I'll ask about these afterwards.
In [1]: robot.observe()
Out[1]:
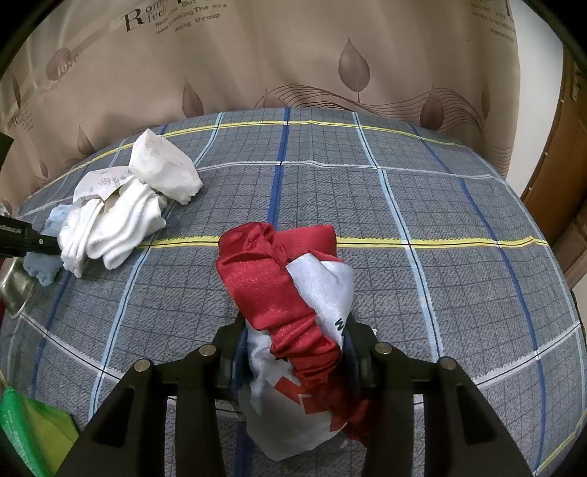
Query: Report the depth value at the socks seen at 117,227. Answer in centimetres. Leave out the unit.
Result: 13.6
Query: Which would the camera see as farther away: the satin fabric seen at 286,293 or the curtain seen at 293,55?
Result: curtain
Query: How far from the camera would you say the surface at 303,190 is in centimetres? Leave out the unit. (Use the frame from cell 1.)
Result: 19.4
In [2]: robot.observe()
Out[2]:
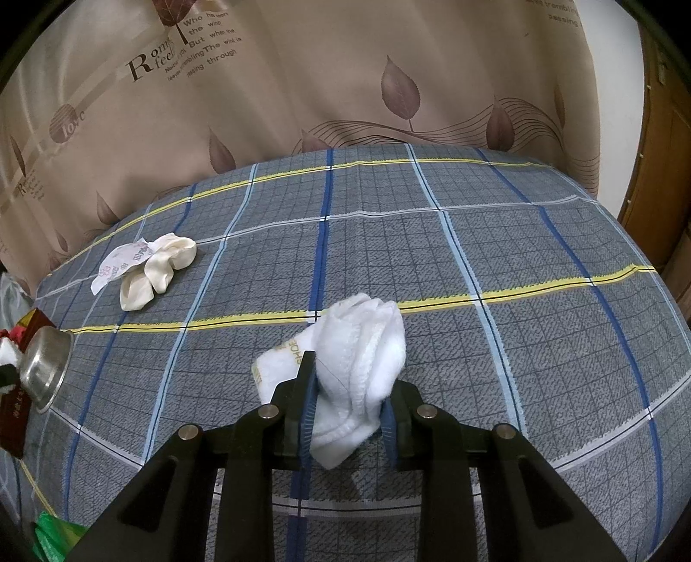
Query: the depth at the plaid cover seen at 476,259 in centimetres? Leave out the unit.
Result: 17.3
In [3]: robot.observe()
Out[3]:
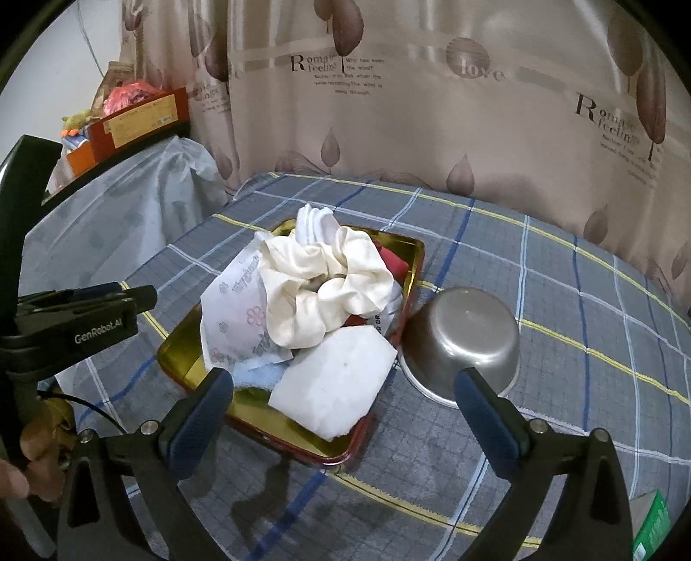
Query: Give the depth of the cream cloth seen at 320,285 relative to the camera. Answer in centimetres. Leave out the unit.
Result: 17.7
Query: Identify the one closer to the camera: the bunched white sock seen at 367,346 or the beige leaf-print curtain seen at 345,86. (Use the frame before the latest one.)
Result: bunched white sock
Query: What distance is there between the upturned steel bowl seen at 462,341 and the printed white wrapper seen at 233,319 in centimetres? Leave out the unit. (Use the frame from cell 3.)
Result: 17.6
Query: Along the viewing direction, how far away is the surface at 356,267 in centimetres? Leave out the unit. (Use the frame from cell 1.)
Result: 14.2
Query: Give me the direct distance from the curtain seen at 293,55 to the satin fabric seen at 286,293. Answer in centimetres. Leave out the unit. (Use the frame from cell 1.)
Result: 34.3
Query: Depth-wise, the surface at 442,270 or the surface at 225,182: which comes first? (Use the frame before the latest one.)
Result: surface at 442,270
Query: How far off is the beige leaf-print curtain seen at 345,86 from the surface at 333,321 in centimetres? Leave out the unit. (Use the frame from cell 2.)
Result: 31.6
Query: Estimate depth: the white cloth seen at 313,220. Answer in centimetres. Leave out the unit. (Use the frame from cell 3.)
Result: 20.0
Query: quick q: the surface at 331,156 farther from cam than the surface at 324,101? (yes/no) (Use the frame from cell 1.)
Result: No
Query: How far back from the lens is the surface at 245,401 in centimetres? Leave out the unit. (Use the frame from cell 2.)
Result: 13.0
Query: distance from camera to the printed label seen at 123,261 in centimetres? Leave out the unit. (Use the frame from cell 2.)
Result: 18.5
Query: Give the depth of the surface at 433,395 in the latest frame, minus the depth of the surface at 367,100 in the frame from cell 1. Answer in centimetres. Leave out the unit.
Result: -9.8
